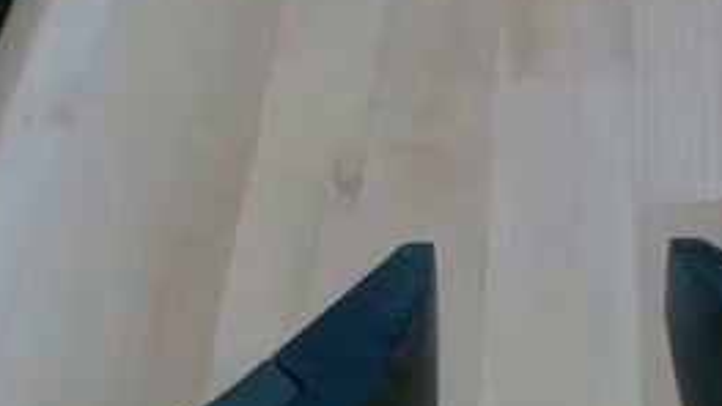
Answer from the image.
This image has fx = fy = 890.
**How far does the spot at pixel (x=413, y=311) lie from the point of view of this shot?**
roughly 9 centimetres

**Depth of the spot at pixel (x=503, y=253) from the viewer?**
roughly 28 centimetres

**What's the straight distance from the spot at pixel (x=231, y=111) over to the spot at pixel (x=413, y=311)?**
roughly 28 centimetres

**Range to the spot at pixel (x=687, y=286)?**
roughly 9 centimetres

**What is the depth value of the spot at pixel (x=610, y=286)?**
roughly 26 centimetres

